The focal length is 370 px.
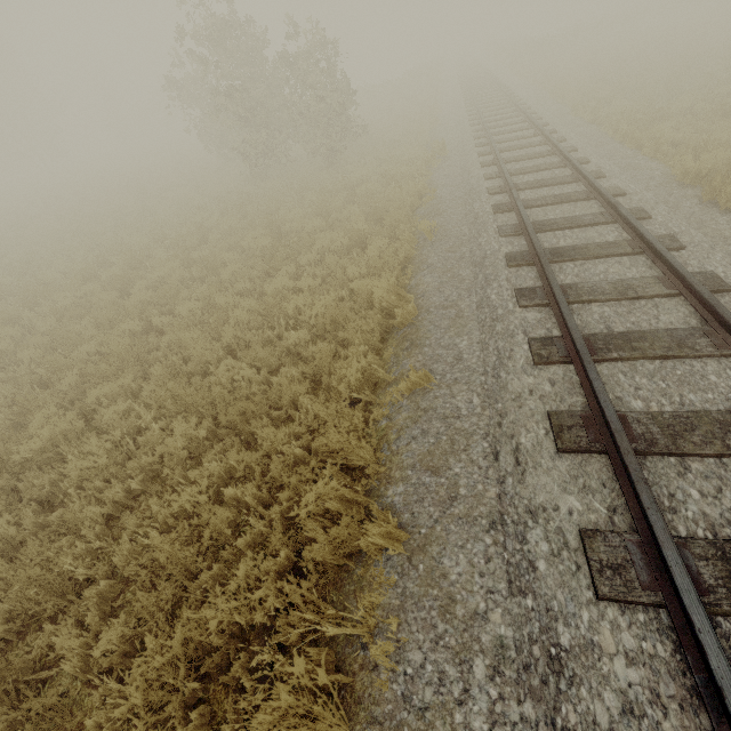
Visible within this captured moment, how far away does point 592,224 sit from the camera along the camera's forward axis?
6.60 meters

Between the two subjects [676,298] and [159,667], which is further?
[676,298]

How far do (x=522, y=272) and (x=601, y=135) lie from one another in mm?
9175

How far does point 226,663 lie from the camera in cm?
326

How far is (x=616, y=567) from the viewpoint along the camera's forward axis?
2635 mm

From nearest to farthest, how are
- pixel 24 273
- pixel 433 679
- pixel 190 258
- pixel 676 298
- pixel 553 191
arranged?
pixel 433 679 < pixel 676 298 < pixel 553 191 < pixel 190 258 < pixel 24 273

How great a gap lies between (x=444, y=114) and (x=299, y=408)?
66.6 ft

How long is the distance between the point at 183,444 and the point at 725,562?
5.46 meters

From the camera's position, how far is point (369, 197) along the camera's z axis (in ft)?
39.0

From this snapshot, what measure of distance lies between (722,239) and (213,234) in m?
12.3

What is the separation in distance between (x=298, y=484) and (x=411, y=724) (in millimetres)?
2276

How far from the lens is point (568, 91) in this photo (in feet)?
53.9

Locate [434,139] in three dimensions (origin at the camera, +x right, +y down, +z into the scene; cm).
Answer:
(294, -959, 1553)

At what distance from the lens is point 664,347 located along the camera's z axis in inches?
161

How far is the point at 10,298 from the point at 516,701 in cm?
1540

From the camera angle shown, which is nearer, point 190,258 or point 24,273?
point 190,258

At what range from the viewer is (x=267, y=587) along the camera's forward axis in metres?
3.45

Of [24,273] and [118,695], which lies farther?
[24,273]

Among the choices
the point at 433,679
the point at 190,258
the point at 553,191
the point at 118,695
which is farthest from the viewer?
the point at 190,258

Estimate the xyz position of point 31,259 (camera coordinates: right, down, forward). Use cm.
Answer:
(-1229, -389, 1345)

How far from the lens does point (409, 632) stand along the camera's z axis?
2.77m

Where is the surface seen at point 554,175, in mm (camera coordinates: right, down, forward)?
(4622, -4650, 8938)
